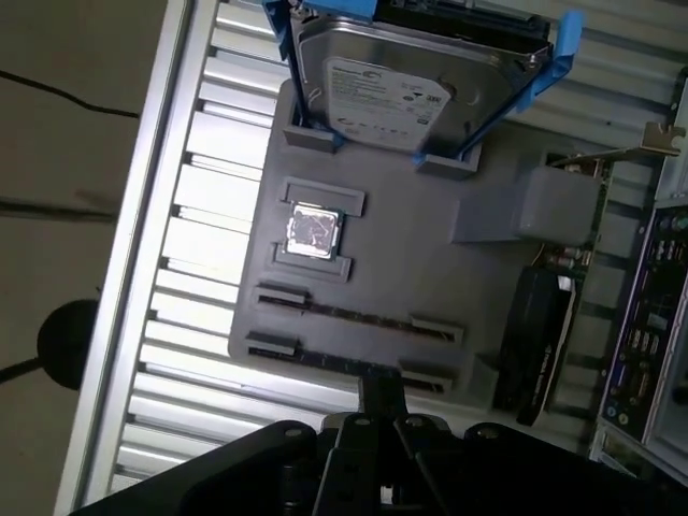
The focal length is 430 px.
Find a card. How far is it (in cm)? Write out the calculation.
Location: (543, 334)
Endpoints: (514, 413), (551, 270)
Apparent size = sqrt((551 - 514)**2 + (413 - 270)**2) = 148 px
Real size ~ 8.7 cm
Distance from the camera = focal length * real size / apparent size = 430 * 8.7 / 148 = 25.3 cm
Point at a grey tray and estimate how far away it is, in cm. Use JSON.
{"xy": [430, 259], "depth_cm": 30.7}
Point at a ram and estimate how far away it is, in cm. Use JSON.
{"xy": [360, 314], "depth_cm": 30.7}
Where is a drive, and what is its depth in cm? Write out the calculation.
Location: (414, 90)
Endpoints: (298, 71), (529, 84)
Apparent size = sqrt((529 - 298)**2 + (84 - 71)**2) = 231 px
Real size ~ 10.5 cm
Distance from the camera = focal length * real size / apparent size = 430 * 10.5 / 231 = 19.5 cm
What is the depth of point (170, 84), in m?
0.31
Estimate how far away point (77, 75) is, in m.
1.13
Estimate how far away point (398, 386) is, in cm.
15.7
